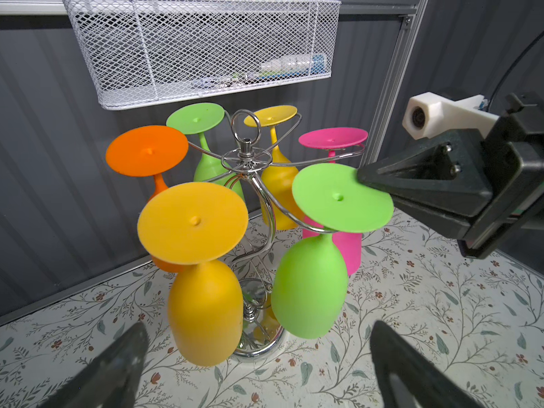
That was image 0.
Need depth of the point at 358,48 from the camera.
around 24 in
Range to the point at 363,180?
around 7 in
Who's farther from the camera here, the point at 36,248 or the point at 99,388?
the point at 36,248
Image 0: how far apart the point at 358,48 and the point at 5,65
around 28 in
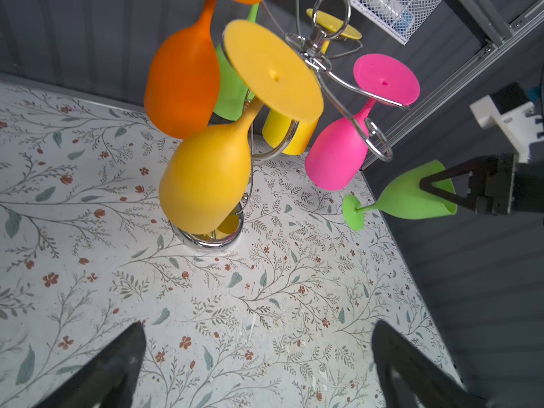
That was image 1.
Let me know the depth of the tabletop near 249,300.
around 16 in
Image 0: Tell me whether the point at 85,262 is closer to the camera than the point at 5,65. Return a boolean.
false
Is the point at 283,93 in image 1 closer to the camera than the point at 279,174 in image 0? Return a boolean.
true
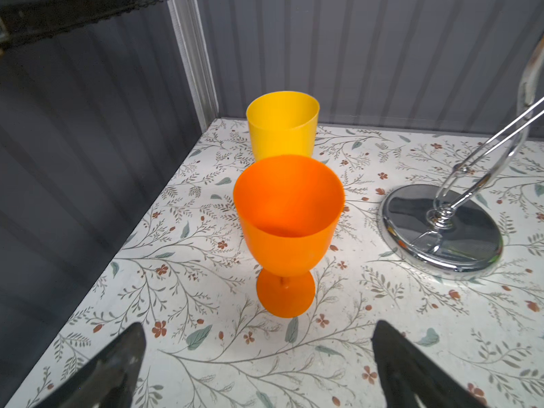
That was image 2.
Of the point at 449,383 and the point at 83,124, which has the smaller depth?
the point at 449,383
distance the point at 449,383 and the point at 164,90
around 22 in
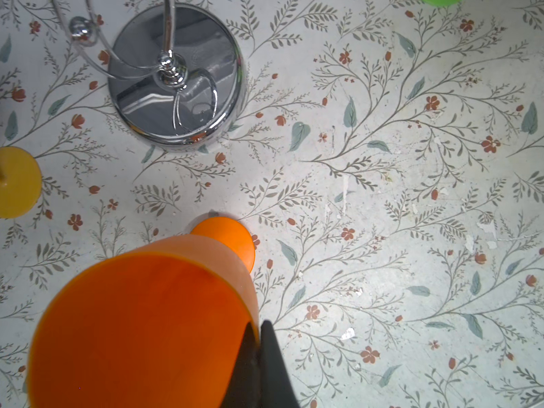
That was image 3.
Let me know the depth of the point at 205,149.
around 10 in
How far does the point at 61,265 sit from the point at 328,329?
around 12 in
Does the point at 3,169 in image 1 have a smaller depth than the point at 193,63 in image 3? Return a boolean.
false
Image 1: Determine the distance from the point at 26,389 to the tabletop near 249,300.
around 12 in
